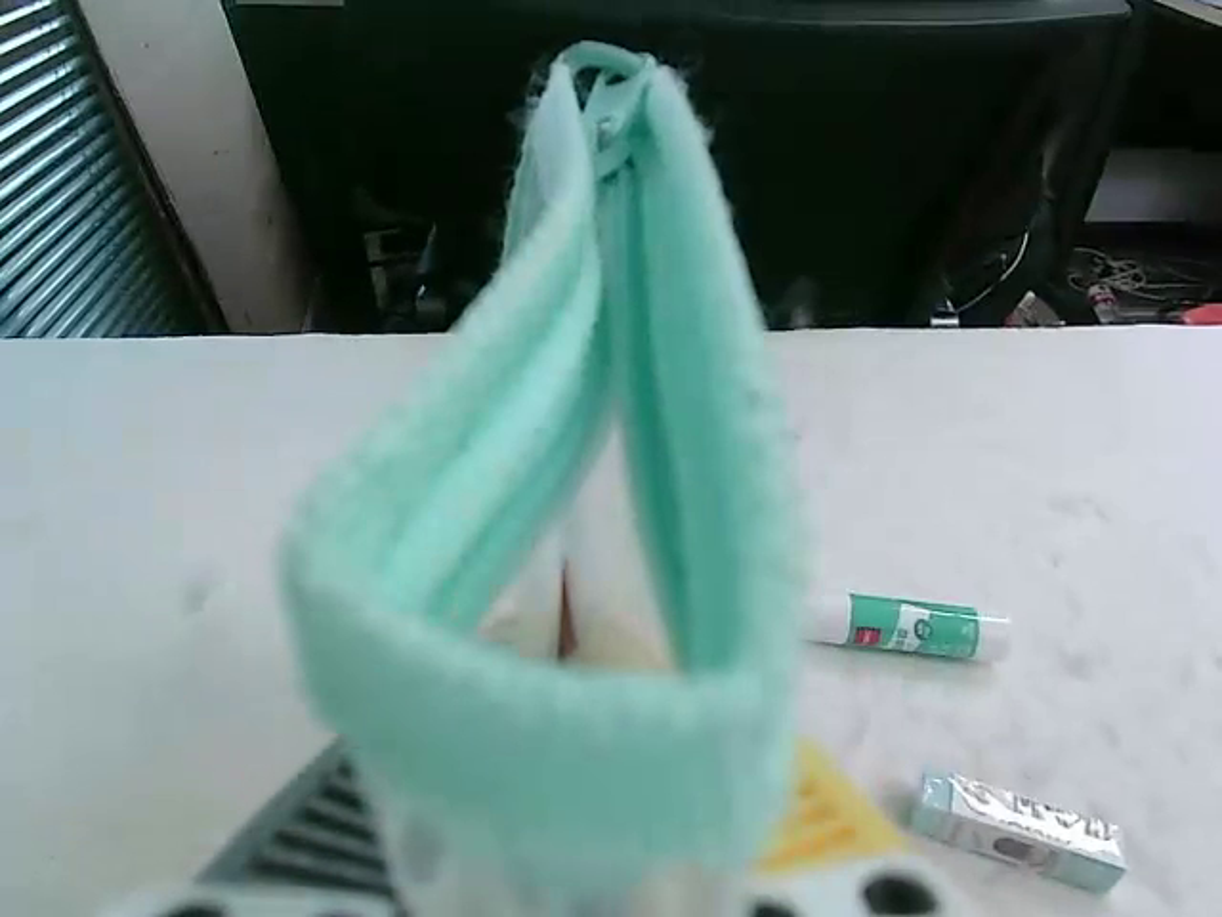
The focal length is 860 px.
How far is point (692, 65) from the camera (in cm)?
47.1
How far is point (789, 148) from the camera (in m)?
0.51
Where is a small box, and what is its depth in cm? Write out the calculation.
Pixel: (1062, 845)
Edges: (1012, 862), (1032, 798)
Span in the image = sqrt((1032 - 1012)**2 + (862 - 798)**2) = 67 px
True span ~ 2.1 cm
Depth = focal length * true span / span in the image = 860 * 2.1 / 67 = 27.0 cm
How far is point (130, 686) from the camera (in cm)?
31.7
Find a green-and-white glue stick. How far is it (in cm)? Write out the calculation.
Pixel: (871, 621)
Edges: (807, 614), (1009, 637)
Span in the image = sqrt((1009 - 807)**2 + (637 - 614)**2) = 203 px
True span ~ 7.5 cm
Depth = focal length * true span / span in the image = 860 * 7.5 / 203 = 31.8 cm
